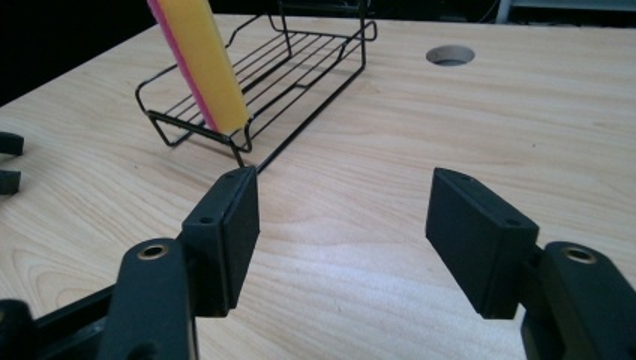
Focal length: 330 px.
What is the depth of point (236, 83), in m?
0.23
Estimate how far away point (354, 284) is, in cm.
18.8
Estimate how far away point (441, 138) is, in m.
0.26
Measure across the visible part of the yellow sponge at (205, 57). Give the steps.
True size ≈ 3.1 cm
Edge pixels: (181, 70), (223, 49)
Size in pixels = √((223 − 181)² + (70 − 49)²) = 47 px
